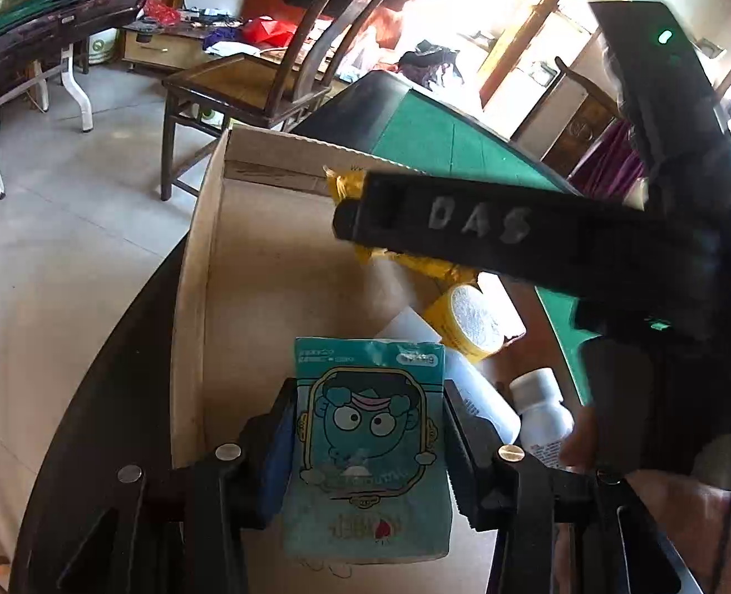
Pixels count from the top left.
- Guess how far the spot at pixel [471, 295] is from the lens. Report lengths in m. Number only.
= 0.179
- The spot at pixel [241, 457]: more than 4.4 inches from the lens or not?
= no
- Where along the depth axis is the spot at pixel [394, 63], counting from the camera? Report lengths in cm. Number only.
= 157.5
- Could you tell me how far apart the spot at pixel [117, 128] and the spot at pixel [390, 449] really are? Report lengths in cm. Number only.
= 186.0
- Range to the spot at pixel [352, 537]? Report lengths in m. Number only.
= 0.082
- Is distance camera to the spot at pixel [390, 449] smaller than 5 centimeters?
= no
